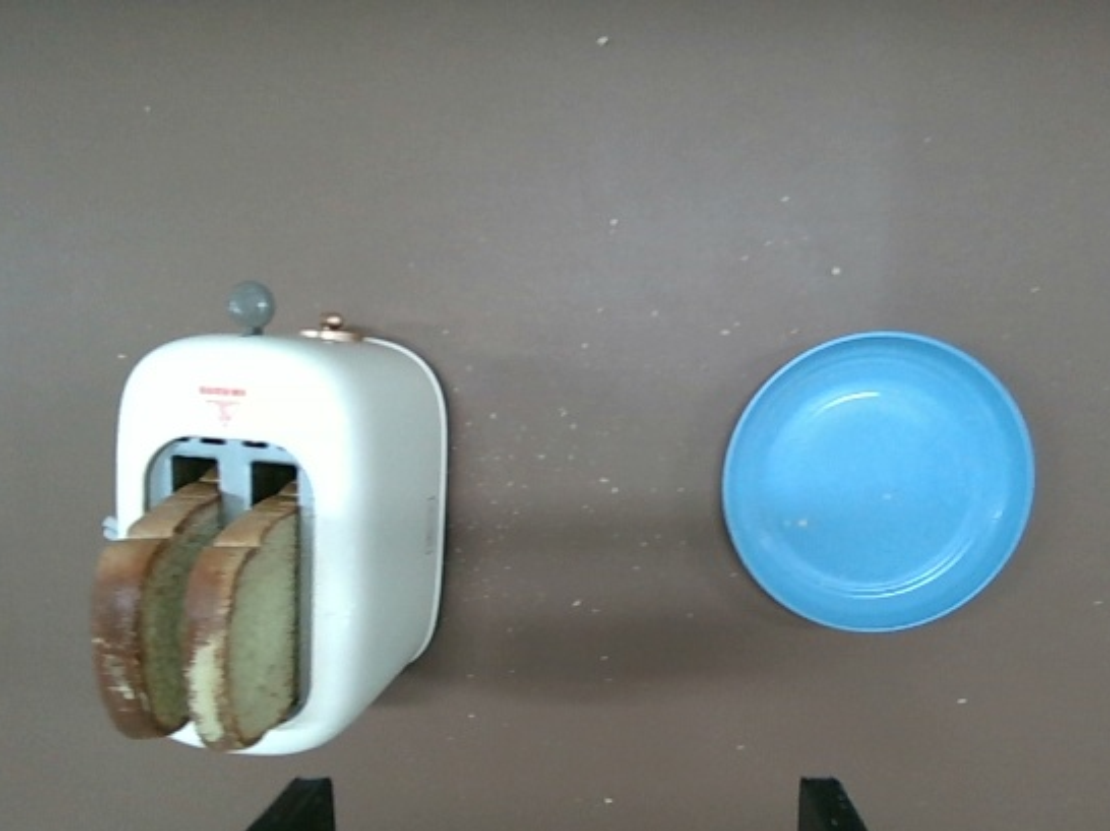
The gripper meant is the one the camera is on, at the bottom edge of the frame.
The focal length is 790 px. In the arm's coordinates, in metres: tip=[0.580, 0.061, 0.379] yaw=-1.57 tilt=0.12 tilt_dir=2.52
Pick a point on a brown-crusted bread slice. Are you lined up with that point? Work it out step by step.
Brown-crusted bread slice: pixel (242, 588)
Spot straight below the gripper: (644, 481)
Error right in the image ≈ -0.165 m
Error up in the image ≈ -0.008 m
Image right, in the arm's axes = (cos(yaw), sin(yaw)) = (cos(-1.57), sin(-1.57)) = (0.001, -1.000)
Image up, in the arm's axes = (-sin(yaw), cos(yaw)) = (1.000, 0.001)
Move = error right × image right + error up × image up = -0.165 × (0.001, -1.000) + (-0.008) × (1.000, 0.001) = (-0.008, 0.165) m
New position = tip + move = (0.580, 0.061) + (-0.008, 0.165) = (0.572, 0.226) m
Distance to move = √((-0.008)² + 0.165²) = 0.165 m
Lined up (within 0.02 m)? 0.165 ≥ 0.02, so no
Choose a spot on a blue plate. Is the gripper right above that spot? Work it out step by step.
Blue plate: pixel (877, 486)
Spot straight below the gripper: (644, 481)
Error right in the image ≈ 0.157 m
Error up in the image ≈ -0.004 m
Image right, in the arm's axes = (cos(yaw), sin(yaw)) = (cos(-1.57), sin(-1.57)) = (0.001, -1.000)
Image up, in the arm's axes = (-sin(yaw), cos(yaw)) = (1.000, 0.001)
Move = error right × image right + error up × image up = 0.157 × (0.001, -1.000) + (-0.004) × (1.000, 0.001) = (-0.004, -0.157) m
New position = tip + move = (0.580, 0.061) + (-0.004, -0.157) = (0.576, -0.096) m
Distance to move = √((-0.004)² + (-0.157)²) = 0.157 m
Lined up (within 0.02 m)? 0.157 ≥ 0.02, so no
